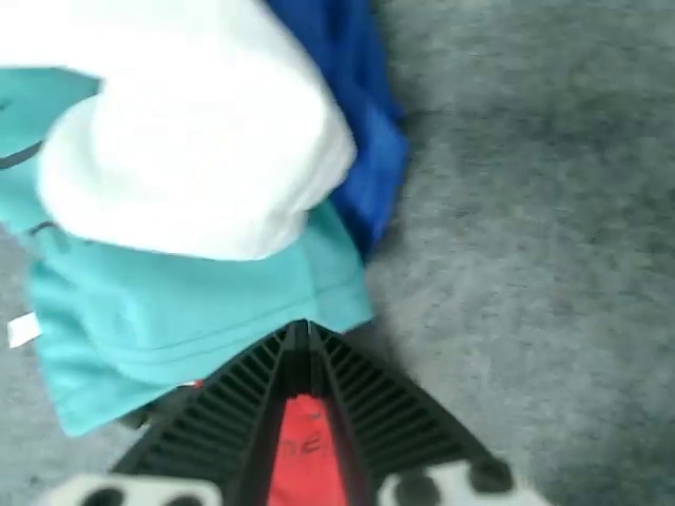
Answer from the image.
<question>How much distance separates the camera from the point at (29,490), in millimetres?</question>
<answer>293 mm</answer>
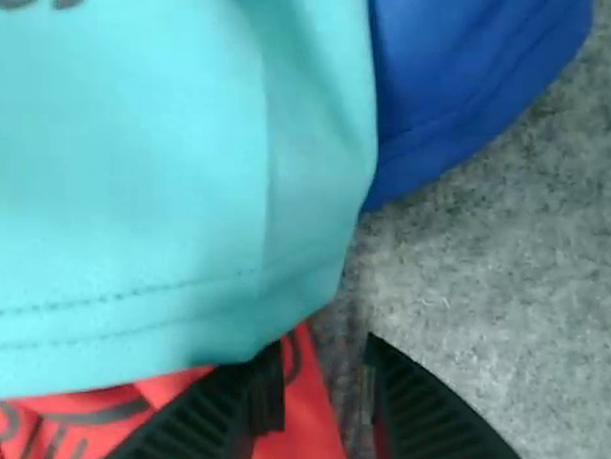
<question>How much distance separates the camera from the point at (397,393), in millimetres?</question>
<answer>108 mm</answer>
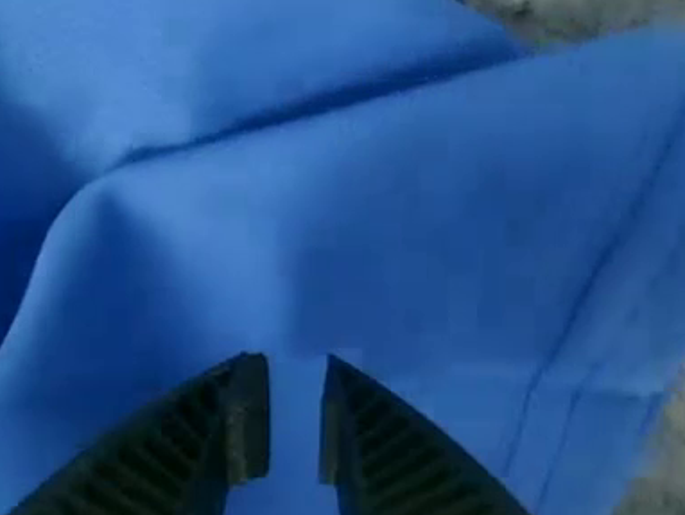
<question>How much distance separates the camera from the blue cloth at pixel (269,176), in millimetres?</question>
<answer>128 mm</answer>
